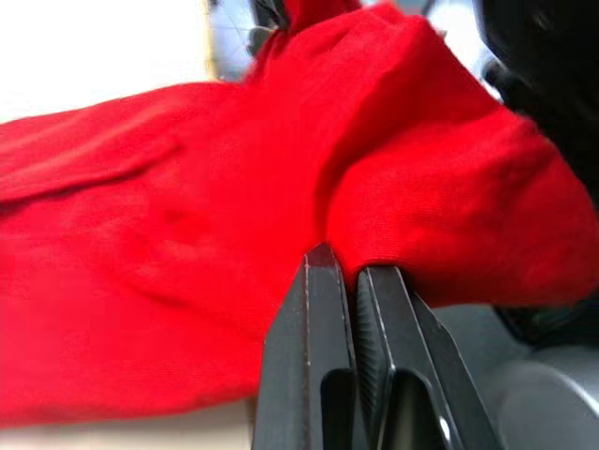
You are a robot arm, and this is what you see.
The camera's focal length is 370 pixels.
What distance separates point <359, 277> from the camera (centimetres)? 7.3
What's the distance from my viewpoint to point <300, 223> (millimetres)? 113
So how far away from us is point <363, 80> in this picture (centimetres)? 10.7
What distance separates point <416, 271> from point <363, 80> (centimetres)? 6.1
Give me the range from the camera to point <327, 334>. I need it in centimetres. 6.2
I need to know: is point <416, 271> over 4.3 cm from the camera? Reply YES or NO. YES.
